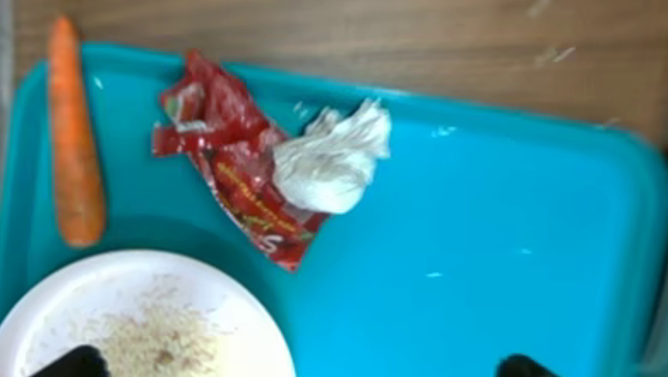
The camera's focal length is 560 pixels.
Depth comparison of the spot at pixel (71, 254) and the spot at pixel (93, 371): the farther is the spot at pixel (71, 254).
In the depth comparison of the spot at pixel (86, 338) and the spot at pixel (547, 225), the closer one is the spot at pixel (86, 338).
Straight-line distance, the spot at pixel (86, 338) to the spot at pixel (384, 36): 264mm.
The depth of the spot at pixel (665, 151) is 389mm.
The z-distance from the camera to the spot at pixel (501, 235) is 379mm.
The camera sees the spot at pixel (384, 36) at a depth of 355mm.
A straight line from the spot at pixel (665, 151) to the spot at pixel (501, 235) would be 128mm long.
